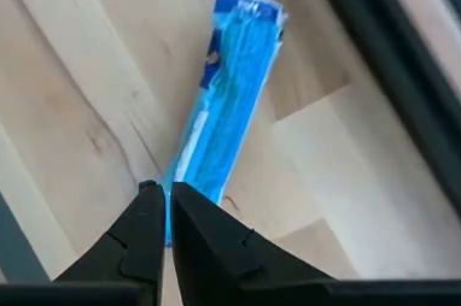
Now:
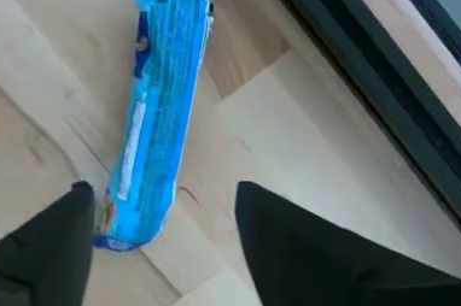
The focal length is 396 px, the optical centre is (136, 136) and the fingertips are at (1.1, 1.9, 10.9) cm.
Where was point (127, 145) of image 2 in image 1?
[184, 148]
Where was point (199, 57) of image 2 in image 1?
[264, 77]
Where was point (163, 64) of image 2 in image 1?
[230, 79]
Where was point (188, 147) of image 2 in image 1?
[240, 159]
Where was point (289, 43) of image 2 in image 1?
[349, 77]
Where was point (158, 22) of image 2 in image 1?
[231, 40]
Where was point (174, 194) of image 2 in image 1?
[220, 200]
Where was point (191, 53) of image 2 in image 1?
[257, 72]
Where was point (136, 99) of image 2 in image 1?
[200, 107]
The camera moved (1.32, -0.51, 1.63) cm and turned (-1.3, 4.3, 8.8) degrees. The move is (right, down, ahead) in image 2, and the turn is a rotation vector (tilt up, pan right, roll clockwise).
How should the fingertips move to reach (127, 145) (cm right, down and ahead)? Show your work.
In image 1: (184, 148)
Lens distortion: small
With the camera's turn undone = (184, 148) rotated by (1.3, -4.3, -8.8) degrees = (155, 134)
Disparity in x = 155 - 127 = 28 px
Pixels from centre = 155 - 136 = 19 px
Depth = (focal length * move right - pixels from centre * move ahead) / disparity = (396 * 1.32 - 19 * 1.63) / 28 = (522.72 - 30.97) / 28 = 491.75 / 28 = 17.6 cm
Right of the camera = (x - centre x) * depth / focal length = (127 - 136) * 17.6 / 396 = -0.4 cm
Down from the camera = (y - centre y) * depth / focal length = (145 - 136) * 17.6 / 396 = 0.4 cm
Offset = (right, down, depth) - fingertips = (-0.4, 0.4, 17.6) - (1.1, 1.9, 10.9) = (-1.5, -1.5, 6.7) cm
If I closed now, would that point be between the fingertips? no
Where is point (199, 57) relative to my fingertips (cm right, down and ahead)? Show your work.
In image 1: (264, 77)
Lens distortion: small
With the camera's turn undone = (264, 77) rotated by (1.3, -4.3, -8.8) degrees = (222, 53)
Disparity in x = 222 - 199 = 23 px
Pixels from centre = 222 - 136 = 86 px
Depth = (focal length * move right - pixels from centre * move ahead) / disparity = (396 * 1.32 - 86 * 1.63) / 23 = (522.72 - 140.18) / 23 = 382.54 / 23 = 16.6 cm
Right of the camera = (x - centre x) * depth / focal length = (199 - 136) * 16.6 / 396 = 2.6 cm
Down from the camera = (y - centre y) * depth / focal length = (57 - 136) * 16.6 / 396 = -3.3 cm
Offset = (right, down, depth) - fingertips = (2.6, -3.3, 16.6) - (1.1, 1.9, 10.9) = (1.5, -5.2, 5.7) cm
If I closed now, would that point be between the fingertips? no
